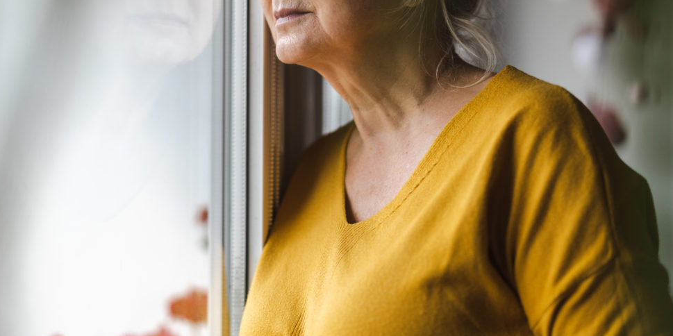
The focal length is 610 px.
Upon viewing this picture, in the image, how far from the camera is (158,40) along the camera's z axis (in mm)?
694

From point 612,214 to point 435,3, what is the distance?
0.38 metres

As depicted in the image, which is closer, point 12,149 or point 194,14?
point 12,149

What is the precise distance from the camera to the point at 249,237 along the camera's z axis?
1.02m

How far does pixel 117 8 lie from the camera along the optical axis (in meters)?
0.51

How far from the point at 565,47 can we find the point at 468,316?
0.35m

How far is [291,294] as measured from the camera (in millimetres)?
827

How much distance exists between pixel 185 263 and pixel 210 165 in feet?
0.51

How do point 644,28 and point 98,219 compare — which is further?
point 98,219

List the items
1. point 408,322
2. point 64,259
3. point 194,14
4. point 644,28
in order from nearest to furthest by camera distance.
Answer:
1. point 644,28
2. point 64,259
3. point 408,322
4. point 194,14

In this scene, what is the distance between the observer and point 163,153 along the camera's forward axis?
0.75m

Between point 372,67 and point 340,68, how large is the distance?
0.14 feet

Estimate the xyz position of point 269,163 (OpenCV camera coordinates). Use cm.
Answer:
(-11, -1, 100)

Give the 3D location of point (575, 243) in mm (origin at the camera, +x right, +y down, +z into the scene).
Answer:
(226, 71, 570)

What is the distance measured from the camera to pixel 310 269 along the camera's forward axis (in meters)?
0.82

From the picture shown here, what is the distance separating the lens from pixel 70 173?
46 centimetres

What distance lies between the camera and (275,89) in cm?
105

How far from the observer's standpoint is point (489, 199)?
643 millimetres

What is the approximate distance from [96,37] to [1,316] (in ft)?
0.68

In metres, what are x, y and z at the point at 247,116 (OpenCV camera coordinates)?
(-0.15, -0.09, 1.02)

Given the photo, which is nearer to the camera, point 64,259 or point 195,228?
point 64,259

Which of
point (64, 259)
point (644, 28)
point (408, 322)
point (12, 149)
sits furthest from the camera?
point (408, 322)

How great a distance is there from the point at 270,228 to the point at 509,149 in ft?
1.49
